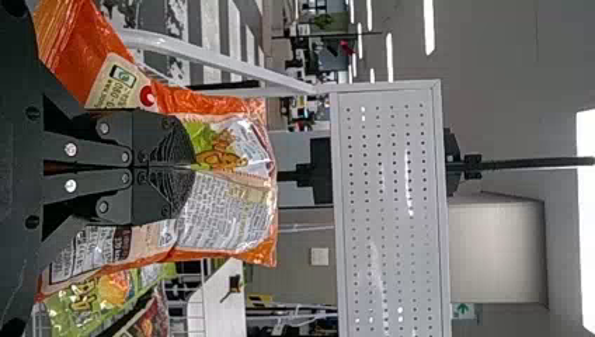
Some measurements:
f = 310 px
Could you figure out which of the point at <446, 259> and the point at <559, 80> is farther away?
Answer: The point at <559, 80>.
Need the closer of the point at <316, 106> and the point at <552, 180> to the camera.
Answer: The point at <552, 180>.
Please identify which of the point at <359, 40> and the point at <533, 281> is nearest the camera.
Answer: The point at <533, 281>.
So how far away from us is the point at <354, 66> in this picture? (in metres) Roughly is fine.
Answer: 6.8 m.
